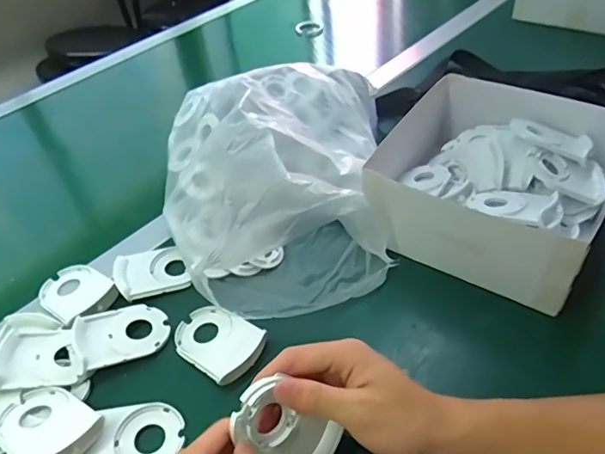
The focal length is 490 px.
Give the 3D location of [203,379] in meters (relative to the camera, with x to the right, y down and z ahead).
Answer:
(-0.083, 0.128, 0.411)

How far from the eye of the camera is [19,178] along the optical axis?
2.184m

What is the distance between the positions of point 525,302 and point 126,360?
0.354 m

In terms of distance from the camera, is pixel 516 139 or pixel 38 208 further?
pixel 38 208

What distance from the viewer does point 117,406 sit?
405mm

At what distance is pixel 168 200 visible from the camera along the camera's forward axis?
1.695 feet

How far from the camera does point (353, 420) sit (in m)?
0.299

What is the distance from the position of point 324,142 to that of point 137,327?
258 mm

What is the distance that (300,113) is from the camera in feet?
1.775

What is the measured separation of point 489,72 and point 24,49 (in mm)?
1798

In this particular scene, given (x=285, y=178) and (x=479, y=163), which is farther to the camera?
(x=479, y=163)

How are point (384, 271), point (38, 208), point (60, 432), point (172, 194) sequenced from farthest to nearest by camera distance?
point (38, 208)
point (172, 194)
point (384, 271)
point (60, 432)

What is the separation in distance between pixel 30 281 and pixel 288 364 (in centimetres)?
239.6

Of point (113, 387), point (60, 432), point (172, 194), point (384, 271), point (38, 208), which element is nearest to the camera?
point (60, 432)

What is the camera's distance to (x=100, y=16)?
1.821m

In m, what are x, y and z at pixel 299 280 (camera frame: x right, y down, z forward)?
(-0.003, 0.054, 0.488)

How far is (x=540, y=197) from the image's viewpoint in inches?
18.53

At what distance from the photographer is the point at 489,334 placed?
42.6cm

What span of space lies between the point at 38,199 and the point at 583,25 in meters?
2.230

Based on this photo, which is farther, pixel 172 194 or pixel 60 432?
pixel 172 194

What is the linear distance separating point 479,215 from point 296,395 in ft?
0.700

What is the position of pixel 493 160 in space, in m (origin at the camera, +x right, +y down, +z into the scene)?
(0.201, -0.070, 0.511)

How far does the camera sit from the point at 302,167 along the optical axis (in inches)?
19.76
